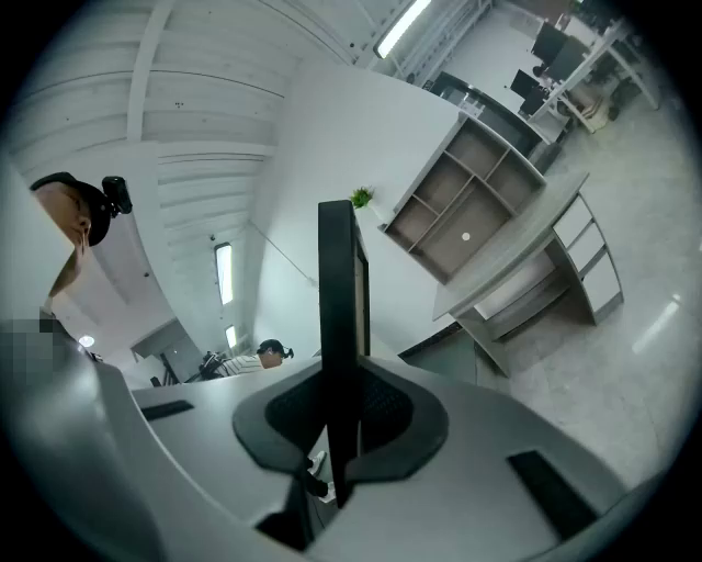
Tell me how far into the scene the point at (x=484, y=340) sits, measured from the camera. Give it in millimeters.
Around 776 mm
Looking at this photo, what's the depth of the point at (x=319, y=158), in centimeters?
Around 123.5 cm
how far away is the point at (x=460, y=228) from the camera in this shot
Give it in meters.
Around 0.940 m
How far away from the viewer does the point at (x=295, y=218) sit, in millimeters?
Around 1640 mm
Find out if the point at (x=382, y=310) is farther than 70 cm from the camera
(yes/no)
Yes
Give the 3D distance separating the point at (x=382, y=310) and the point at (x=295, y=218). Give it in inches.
Around 50.1 in
